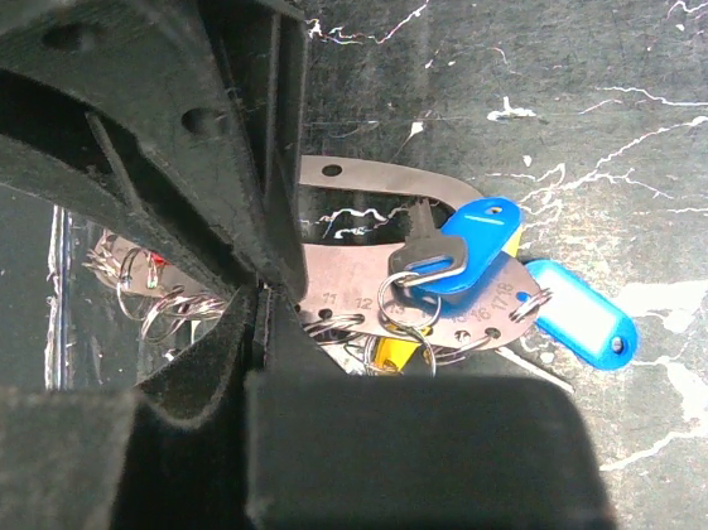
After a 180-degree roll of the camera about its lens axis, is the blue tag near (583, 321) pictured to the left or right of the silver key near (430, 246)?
Left.
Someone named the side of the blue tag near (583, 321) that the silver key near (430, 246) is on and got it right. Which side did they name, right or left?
Left.
